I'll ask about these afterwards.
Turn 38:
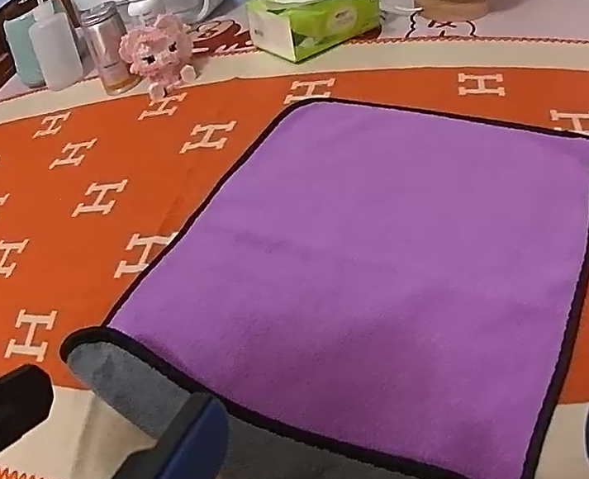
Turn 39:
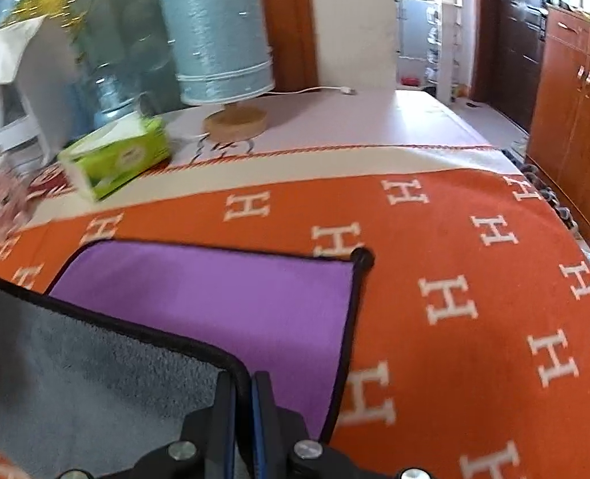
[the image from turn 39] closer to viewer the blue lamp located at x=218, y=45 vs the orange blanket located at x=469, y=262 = The orange blanket.
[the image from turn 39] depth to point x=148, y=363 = 5.2 in.
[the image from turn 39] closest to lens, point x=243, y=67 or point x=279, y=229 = Point x=279, y=229.
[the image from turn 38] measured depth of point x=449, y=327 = 11.2 in.
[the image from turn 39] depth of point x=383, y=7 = 21.2 in.
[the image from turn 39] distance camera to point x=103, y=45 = 21.8 in.
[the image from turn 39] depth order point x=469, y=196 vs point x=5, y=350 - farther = Point x=469, y=196.
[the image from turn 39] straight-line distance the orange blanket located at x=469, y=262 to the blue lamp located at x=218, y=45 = 14.8 in.
